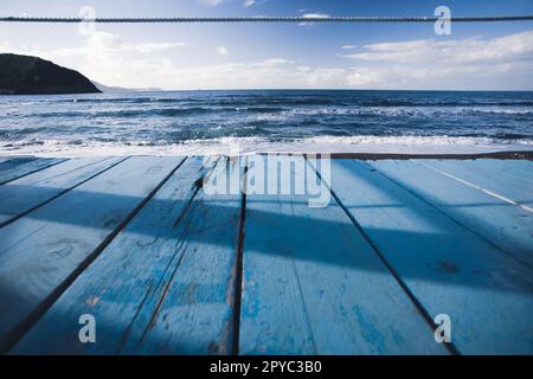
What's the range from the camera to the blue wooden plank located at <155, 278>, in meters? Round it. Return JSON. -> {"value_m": 0.44}
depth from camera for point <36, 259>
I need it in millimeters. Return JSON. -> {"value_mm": 483}
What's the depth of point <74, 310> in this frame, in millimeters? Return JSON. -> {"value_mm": 391}
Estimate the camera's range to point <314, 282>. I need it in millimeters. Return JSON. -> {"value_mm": 439}
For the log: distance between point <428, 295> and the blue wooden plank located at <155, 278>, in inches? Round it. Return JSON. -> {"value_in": 13}
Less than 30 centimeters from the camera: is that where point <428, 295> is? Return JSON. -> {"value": false}
